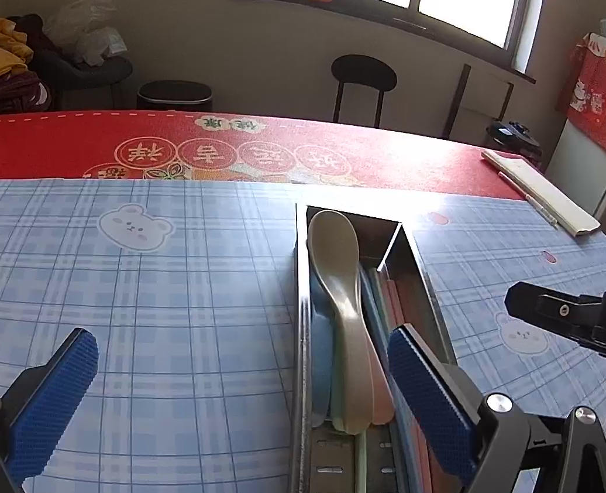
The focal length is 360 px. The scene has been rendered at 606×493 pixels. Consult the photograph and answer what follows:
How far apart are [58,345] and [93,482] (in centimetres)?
8.9

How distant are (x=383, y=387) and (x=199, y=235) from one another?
185mm

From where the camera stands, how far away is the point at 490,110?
1.518 m

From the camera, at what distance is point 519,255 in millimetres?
385

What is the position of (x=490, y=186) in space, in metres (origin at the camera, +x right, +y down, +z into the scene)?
(0.314, -0.092, 0.534)

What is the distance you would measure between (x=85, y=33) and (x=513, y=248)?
104.9 centimetres

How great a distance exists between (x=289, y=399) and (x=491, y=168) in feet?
1.949

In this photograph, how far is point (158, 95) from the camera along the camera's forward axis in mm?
920

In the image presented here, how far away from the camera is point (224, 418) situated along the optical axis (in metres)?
0.175

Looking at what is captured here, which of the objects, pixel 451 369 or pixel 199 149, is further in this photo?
pixel 199 149

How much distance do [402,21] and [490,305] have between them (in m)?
1.256

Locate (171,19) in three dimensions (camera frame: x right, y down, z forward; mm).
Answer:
(-391, -722, 921)

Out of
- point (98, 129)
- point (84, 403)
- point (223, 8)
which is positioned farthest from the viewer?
point (223, 8)

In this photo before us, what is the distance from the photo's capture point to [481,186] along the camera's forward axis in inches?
20.42

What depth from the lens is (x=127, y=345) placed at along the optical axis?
0.628ft

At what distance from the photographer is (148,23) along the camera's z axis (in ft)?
2.960

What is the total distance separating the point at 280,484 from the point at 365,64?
1.267m

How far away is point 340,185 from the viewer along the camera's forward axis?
408 mm

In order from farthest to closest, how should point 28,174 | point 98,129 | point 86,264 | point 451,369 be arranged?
point 98,129, point 28,174, point 86,264, point 451,369

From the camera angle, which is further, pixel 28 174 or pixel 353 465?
pixel 28 174

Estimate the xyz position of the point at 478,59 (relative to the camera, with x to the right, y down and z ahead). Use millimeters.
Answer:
(835, -809, 1335)

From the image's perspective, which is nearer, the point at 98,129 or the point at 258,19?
the point at 98,129

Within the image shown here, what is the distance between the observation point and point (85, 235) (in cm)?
25.1
